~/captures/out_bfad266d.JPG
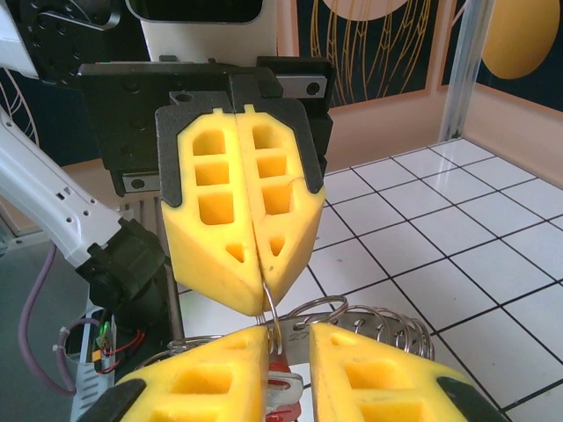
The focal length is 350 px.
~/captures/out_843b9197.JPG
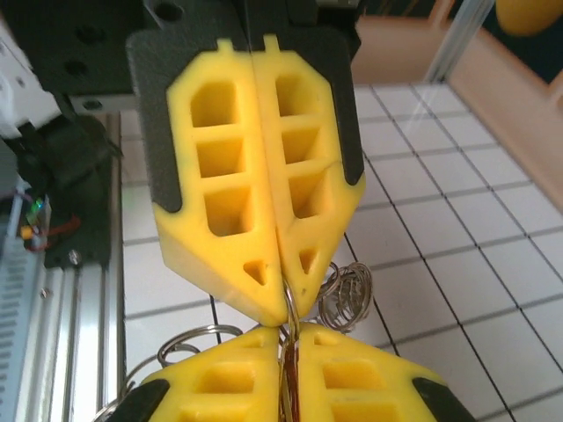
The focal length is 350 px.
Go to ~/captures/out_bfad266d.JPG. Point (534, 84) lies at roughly 67 centimeters from the camera.
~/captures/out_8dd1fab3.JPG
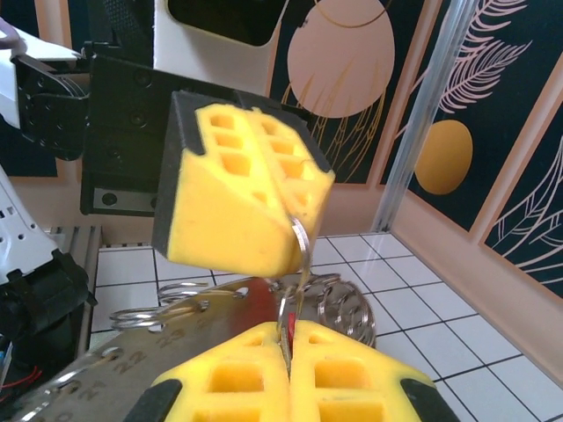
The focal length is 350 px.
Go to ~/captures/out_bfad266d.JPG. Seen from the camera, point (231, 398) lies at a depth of 6 centimeters.
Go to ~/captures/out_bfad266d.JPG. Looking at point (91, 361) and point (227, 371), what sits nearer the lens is point (227, 371).
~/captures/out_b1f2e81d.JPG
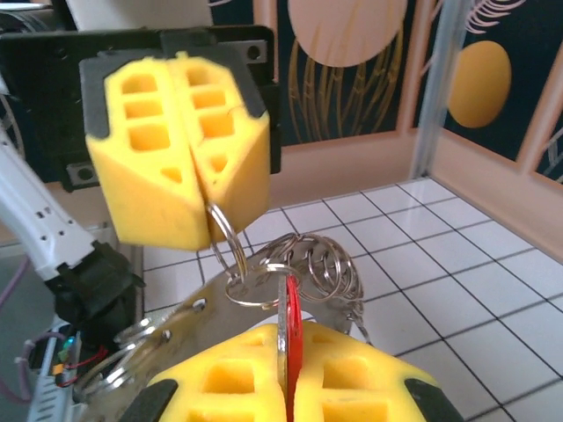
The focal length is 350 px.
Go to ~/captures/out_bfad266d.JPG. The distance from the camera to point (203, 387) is 7 centimeters.
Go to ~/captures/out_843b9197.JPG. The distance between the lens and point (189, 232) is 7 centimeters.
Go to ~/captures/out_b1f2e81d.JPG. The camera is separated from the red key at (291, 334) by 7 centimeters.
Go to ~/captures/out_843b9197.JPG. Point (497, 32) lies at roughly 70 centimeters from the camera.
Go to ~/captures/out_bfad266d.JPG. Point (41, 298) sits 53 centimeters from the camera.
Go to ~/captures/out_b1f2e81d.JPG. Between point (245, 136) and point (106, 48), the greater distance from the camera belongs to point (106, 48).
